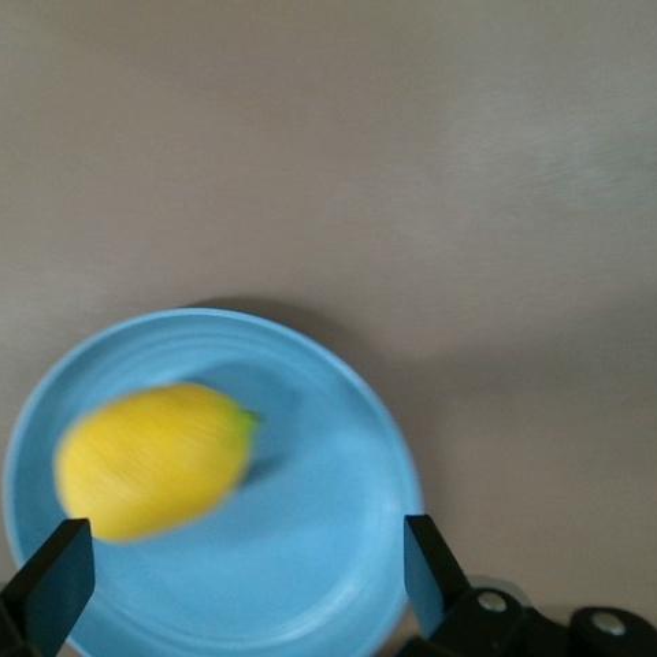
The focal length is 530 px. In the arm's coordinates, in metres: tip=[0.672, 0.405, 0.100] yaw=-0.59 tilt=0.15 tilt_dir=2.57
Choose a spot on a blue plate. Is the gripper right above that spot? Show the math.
Blue plate: pixel (289, 571)
Where the gripper would land: (289, 432)
Gap right in the image ≈ 0.000 m
Gap up in the image ≈ -0.071 m
Image right, in the arm's axes = (cos(yaw), sin(yaw)) = (cos(-0.59), sin(-0.59)) = (0.831, -0.556)
Image up, in the arm's axes = (-sin(yaw), cos(yaw)) = (0.556, 0.831)
Move = gap right × image right + gap up × image up = 0.000 × (0.831, -0.556) + (-0.071) × (0.556, 0.831) = (-0.039, -0.059) m
Goal = tip + move = (0.672, 0.405) + (-0.039, -0.059) = (0.633, 0.346) m
Distance to move = √((-0.039)² + (-0.059)²) = 0.071 m
Lined up (within 0.02 m)? 0.071 ≥ 0.02, so no
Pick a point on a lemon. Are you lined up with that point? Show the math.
Lemon: pixel (155, 457)
Where the gripper would land: (289, 432)
Gap right in the image ≈ -0.046 m
Gap up in the image ≈ 0.004 m
Image right, in the arm's axes = (cos(yaw), sin(yaw)) = (cos(-0.59), sin(-0.59)) = (0.831, -0.556)
Image up, in the arm's axes = (-sin(yaw), cos(yaw)) = (0.556, 0.831)
Move = gap right × image right + gap up × image up = -0.046 × (0.831, -0.556) + 0.004 × (0.556, 0.831) = (-0.036, 0.029) m
Goal = tip + move = (0.672, 0.405) + (-0.036, 0.029) = (0.636, 0.434) m
Distance to move = √((-0.036)² + 0.029²) = 0.046 m
Lined up (within 0.02 m)? 0.046 ≥ 0.02, so no
